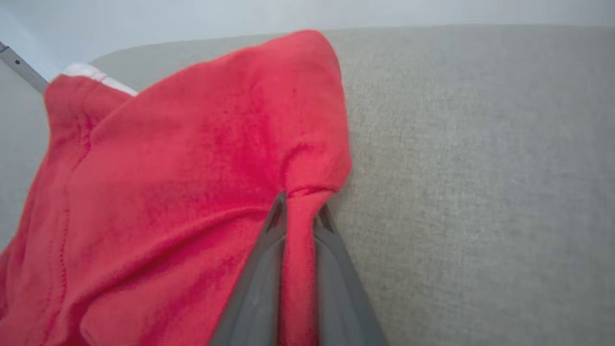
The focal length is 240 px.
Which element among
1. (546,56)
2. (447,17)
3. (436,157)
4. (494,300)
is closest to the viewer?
(494,300)

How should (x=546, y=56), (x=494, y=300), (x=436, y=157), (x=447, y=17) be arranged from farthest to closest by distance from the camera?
(x=447, y=17) → (x=546, y=56) → (x=436, y=157) → (x=494, y=300)

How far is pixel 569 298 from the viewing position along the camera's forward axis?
74mm

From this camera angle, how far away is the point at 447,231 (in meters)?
0.096

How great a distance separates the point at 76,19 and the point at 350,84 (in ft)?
2.668

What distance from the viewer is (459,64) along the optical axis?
0.507ft

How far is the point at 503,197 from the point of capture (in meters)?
0.098

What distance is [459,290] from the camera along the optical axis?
8.4cm

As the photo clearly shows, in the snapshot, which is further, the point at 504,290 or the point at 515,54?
the point at 515,54

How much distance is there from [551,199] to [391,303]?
7.9cm

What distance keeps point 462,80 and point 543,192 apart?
8.4 centimetres

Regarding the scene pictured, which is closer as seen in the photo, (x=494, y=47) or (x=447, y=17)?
(x=494, y=47)

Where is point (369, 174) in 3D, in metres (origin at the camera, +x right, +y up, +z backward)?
(0.031, 0.008, -0.119)

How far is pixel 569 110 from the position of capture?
113 millimetres

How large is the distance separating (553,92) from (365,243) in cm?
13.4

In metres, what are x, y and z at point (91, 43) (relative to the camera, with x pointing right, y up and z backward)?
(-0.588, 0.396, -0.611)

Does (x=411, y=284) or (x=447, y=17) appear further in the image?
(x=447, y=17)

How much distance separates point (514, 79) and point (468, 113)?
0.140 ft

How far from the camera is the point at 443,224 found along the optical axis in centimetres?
9.8

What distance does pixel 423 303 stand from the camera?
3.34 inches

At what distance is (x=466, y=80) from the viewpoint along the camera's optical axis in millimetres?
143

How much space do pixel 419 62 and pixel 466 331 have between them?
0.545ft

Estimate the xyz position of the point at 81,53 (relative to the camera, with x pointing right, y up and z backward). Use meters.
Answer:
(-0.656, 0.396, -0.650)
